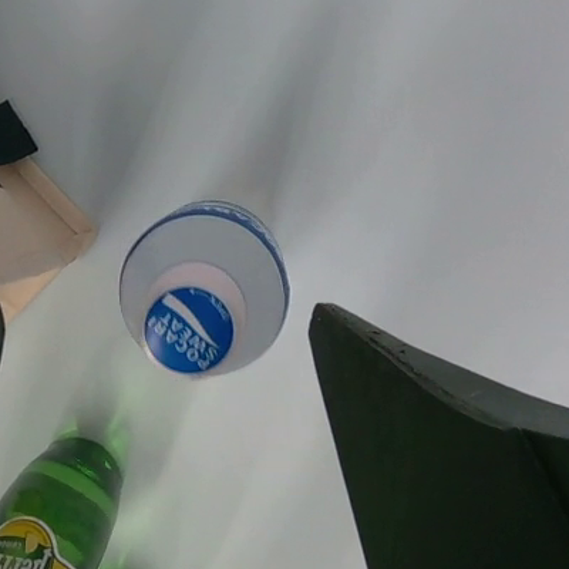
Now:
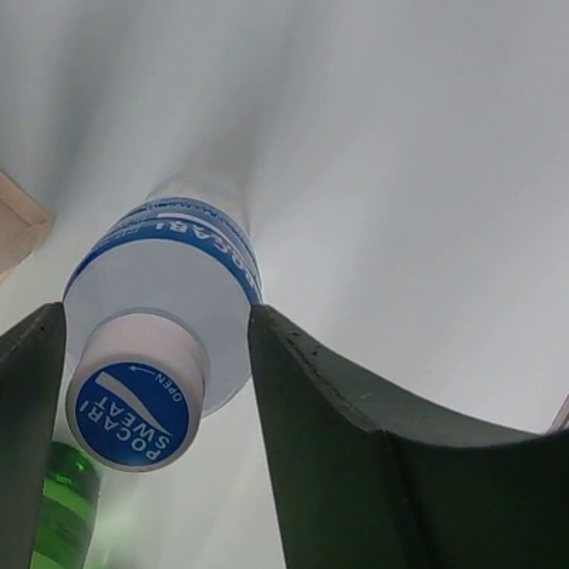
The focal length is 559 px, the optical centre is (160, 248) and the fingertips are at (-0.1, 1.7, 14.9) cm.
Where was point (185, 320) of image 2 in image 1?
[233, 274]
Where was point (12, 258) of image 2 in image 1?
[60, 259]
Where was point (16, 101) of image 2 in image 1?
[72, 125]
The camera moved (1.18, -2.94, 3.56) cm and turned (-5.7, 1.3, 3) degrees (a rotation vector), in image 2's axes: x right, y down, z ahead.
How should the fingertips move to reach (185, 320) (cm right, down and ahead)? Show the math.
Match in image 1: (233, 274)
Lens distortion: small
With the camera's turn undone = (233, 274) rotated by (5.7, -1.3, -3) degrees = (220, 215)
Parallax in y = 215 − 320 = -105 px
Pixels from centre = 215 − 248 = -33 px
Depth = (focal length × move down − pixels from centre × move ahead) ÷ parallax = (559 × (-2.94) − (-33) × 3.56) ÷ (-105) = (-1643.46 − (-117.48)) ÷ (-105) = -1525.98 ÷ (-105) = 14.5 cm
Right of the camera = (x − centre x) × depth ÷ focal length = (185 − 160) × 14.5 ÷ 559 = 0.6 cm
Down from the camera = (y − centre y) × depth ÷ focal length = (320 − 248) × 14.5 ÷ 559 = 1.9 cm
From the fingertips = (right, down, depth) − fingertips = (0.6, 1.9, 14.5) − (-0.1, 1.7, 14.9) = (0.7, 0.2, -0.4) cm
Would closing now pinch that exact spot? yes
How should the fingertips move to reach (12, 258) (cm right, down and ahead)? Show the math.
Match in image 1: (60, 259)
Lens distortion: small
With the camera's turn undone = (60, 259) rotated by (5.7, -1.3, -3) degrees = (46, 209)
Parallax in y = 209 − 258 = -49 px
Pixels from centre = 209 − 248 = -39 px
Depth = (focal length × move down − pixels from centre × move ahead) ÷ parallax = (559 × (-2.94) − (-39) × 3.56) ÷ (-49) = (-1643.46 − (-138.84)) ÷ (-49) = -1504.62 ÷ (-49) = 30.7 cm
Right of the camera = (x − centre x) × depth ÷ focal length = (12 − 160) × 30.7 ÷ 559 = -8.1 cm
Down from the camera = (y − centre y) × depth ÷ focal length = (258 − 248) × 30.7 ÷ 559 = 0.5 cm
From the fingertips = (right, down, depth) − fingertips = (-8.1, 0.5, 30.7) − (-0.1, 1.7, 14.9) = (-8.0, -1.2, 15.8) cm
Would closing now pinch that exact spot? no
